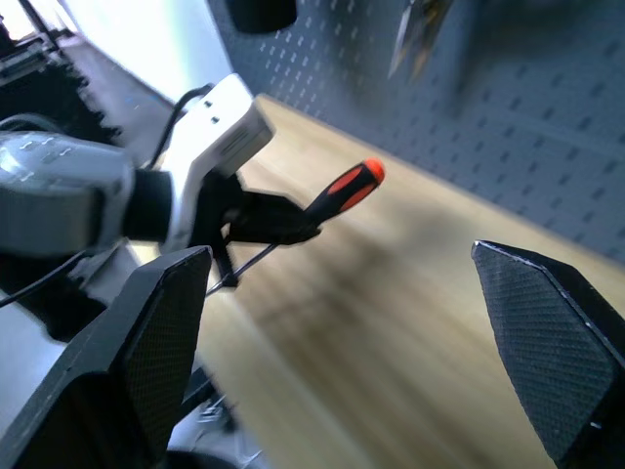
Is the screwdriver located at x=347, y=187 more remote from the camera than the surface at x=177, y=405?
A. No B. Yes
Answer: B
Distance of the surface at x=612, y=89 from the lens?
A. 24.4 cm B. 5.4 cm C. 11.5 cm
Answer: A
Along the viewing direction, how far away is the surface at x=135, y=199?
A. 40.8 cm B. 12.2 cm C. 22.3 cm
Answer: C
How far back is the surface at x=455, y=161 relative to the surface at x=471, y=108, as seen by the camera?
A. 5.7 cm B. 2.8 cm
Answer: A
